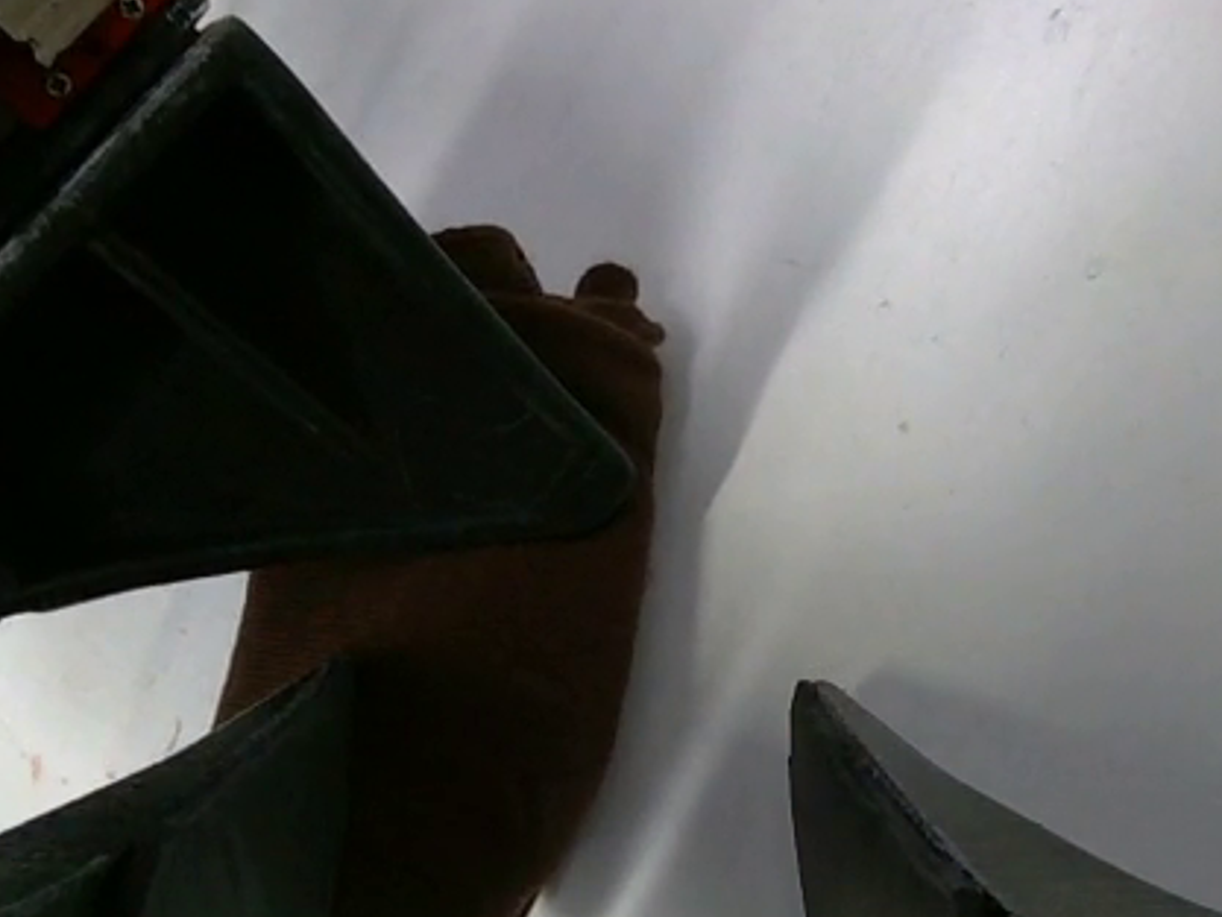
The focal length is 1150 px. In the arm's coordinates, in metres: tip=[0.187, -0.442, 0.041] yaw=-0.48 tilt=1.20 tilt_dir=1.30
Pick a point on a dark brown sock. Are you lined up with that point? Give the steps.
Dark brown sock: at (493, 651)
Spot straight below the gripper: (619, 713)
Gap right in the picture ~ -0.010 m
Gap up in the picture ~ 0.006 m
Picture right, in the arm's axes = (cos(yaw), sin(yaw)) = (cos(-0.48), sin(-0.48)) = (0.887, -0.462)
Picture up, in the arm's axes = (-sin(yaw), cos(yaw)) = (0.462, 0.887)
Move = gap right * picture right + gap up * picture up = -0.010 * (0.887, -0.462) + 0.006 * (0.462, 0.887) = (-0.006, 0.010) m
Goal = tip + move = (0.187, -0.442) + (-0.006, 0.010) = (0.181, -0.432) m
Length of the move = sqrt((-0.006)**2 + 0.010**2) = 0.012 m
Lined up (within 0.02 m)? 0.012 < 0.02, so yes
